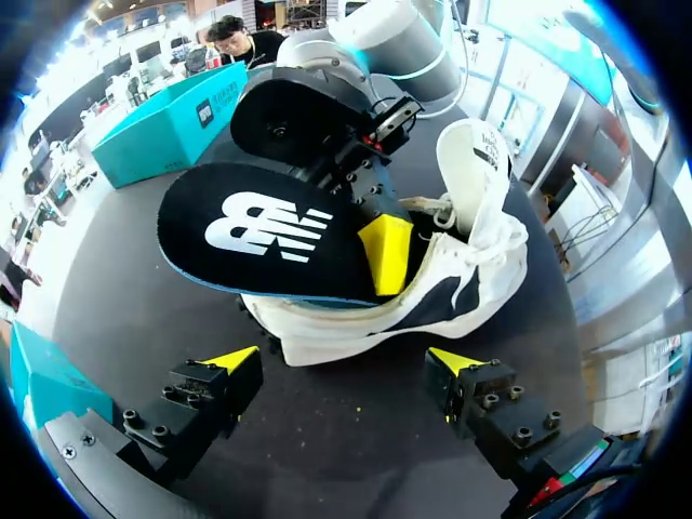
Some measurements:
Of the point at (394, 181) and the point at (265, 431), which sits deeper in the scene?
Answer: point at (394, 181)
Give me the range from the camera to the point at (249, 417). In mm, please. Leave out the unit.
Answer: 159
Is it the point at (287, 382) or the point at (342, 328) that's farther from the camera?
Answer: point at (287, 382)
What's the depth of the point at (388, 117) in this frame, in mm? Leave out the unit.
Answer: 118
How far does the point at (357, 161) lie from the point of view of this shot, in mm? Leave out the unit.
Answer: 137
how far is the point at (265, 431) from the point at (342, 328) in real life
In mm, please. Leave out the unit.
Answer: 132
